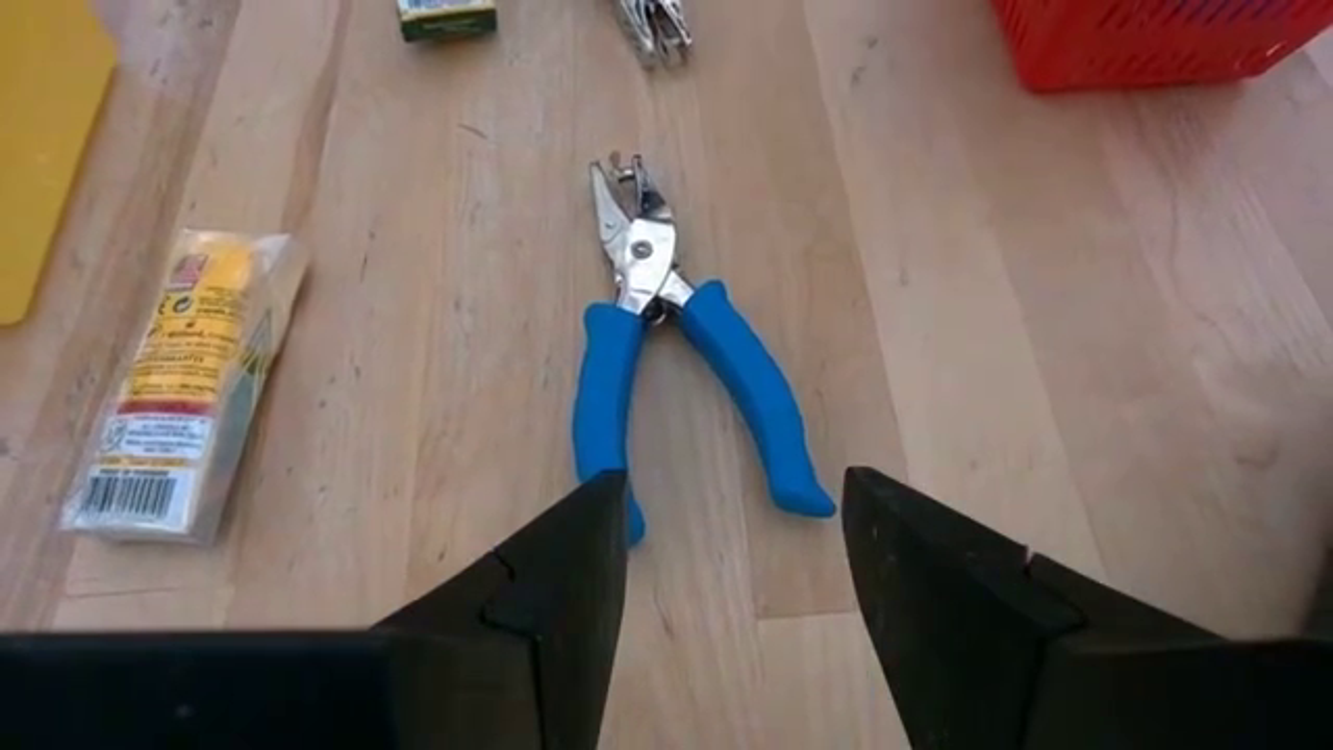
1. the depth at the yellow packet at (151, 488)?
17.5 cm.
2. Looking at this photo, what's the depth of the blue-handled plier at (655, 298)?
20.5 cm.
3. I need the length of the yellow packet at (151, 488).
9.3 cm.
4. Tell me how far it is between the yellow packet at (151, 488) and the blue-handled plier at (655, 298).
14.5 cm.
